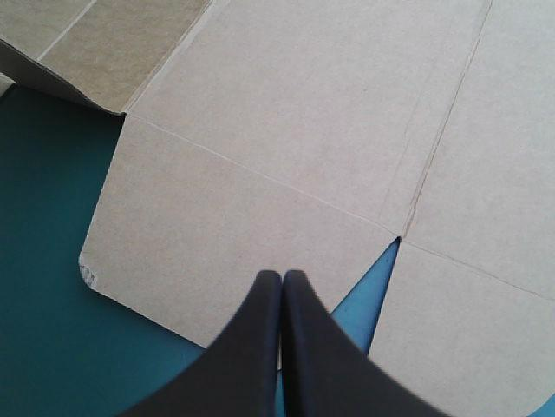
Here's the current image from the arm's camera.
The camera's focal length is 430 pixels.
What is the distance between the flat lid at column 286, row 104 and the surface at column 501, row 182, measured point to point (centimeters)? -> roughly 13.9 centimeters
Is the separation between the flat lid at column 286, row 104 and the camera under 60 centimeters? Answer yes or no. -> Yes
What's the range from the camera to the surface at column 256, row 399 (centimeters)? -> The surface at column 256, row 399 sits about 6.3 centimeters away.
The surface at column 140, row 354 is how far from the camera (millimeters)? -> 219 millimeters from the camera.
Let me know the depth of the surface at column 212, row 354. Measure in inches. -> The camera is 3.0 inches from the surface at column 212, row 354.
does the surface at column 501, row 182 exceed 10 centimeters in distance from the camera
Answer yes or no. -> Yes
